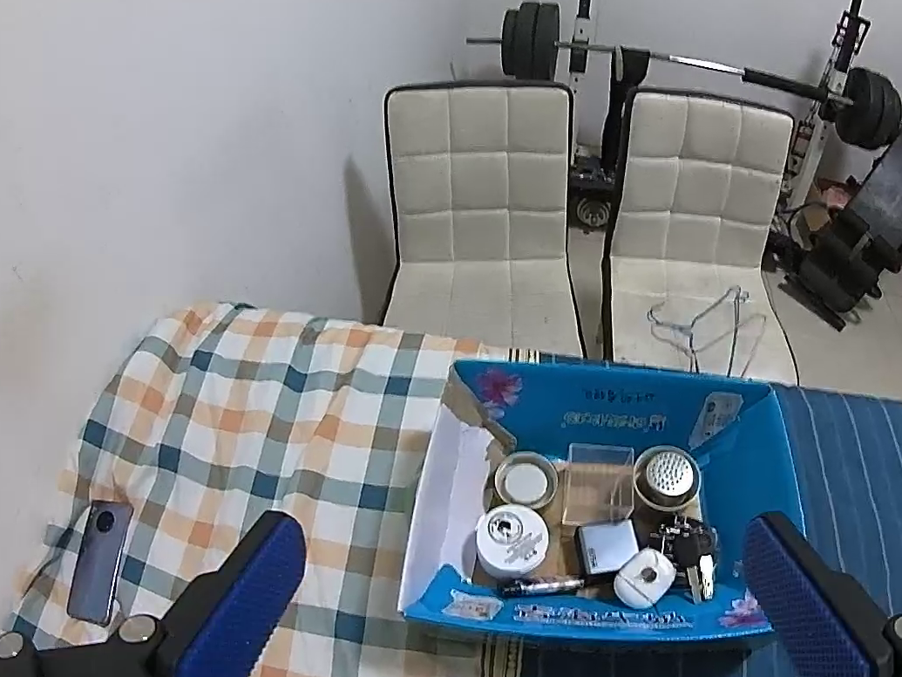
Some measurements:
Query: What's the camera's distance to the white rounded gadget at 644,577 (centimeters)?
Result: Roughly 43.1 centimeters from the viewpoint.
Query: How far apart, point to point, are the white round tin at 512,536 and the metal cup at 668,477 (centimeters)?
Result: Somewhere around 15.5 centimeters.
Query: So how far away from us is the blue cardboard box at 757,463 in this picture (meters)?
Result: The depth is 0.470 meters.
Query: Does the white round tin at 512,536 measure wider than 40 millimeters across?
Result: Yes
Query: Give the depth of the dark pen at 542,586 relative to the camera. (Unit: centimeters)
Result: Estimated at 44.8 centimeters.
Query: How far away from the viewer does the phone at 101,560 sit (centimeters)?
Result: Approximately 43.4 centimeters.
